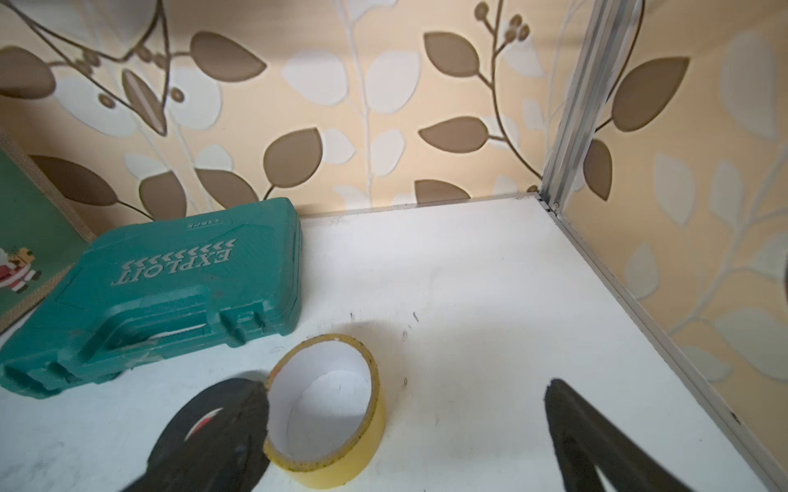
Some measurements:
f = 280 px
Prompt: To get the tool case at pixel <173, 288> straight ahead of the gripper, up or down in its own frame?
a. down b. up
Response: a. down

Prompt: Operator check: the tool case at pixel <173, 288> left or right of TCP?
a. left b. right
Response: a. left

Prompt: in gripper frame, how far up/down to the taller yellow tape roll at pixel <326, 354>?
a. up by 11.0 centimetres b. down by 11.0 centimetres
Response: b. down by 11.0 centimetres

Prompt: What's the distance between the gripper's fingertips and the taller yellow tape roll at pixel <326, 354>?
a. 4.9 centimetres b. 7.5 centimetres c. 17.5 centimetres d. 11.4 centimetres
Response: c. 17.5 centimetres

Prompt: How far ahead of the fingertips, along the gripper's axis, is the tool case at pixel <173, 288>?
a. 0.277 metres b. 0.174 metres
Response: b. 0.174 metres

